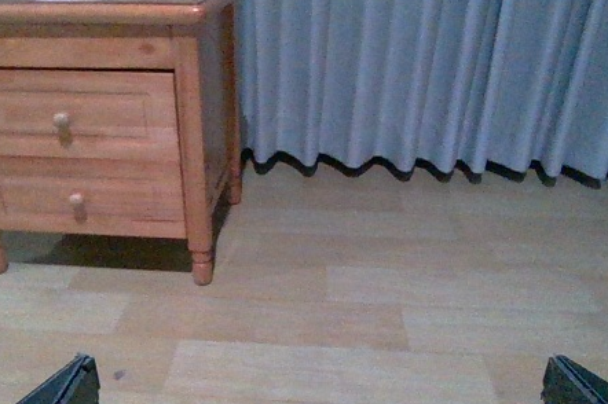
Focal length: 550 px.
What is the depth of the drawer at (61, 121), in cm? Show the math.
Real size ≈ 14.3 cm
Edge pixels: (61, 157), (63, 71)
Size in pixels = √((63 − 61)² + (157 − 71)²) = 86 px
Depth = focal length × real size / size in pixels = 550 × 14.3 / 86 = 91.5 cm
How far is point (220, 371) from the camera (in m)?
0.862
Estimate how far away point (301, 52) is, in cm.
133.6
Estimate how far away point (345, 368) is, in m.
0.871
